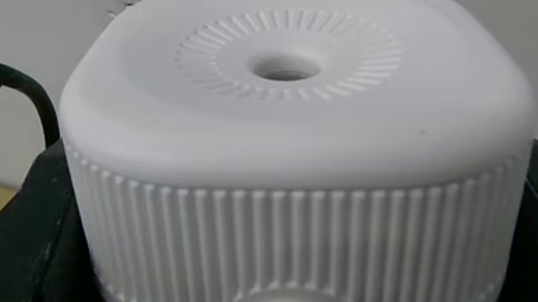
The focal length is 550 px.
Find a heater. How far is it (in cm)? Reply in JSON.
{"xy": [296, 149], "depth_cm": 5.4}
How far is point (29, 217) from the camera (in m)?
0.066
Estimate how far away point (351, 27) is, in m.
0.080
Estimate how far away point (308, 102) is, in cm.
6.1
